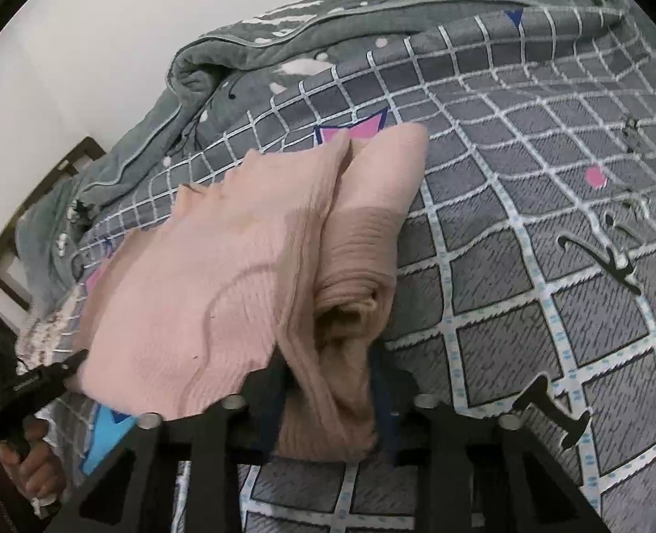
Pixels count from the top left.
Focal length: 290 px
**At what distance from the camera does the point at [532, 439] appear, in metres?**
0.051 m

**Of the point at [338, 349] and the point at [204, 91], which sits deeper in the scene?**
the point at [204, 91]

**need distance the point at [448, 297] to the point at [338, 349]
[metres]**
0.051 m

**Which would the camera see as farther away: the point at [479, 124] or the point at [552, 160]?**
the point at [479, 124]

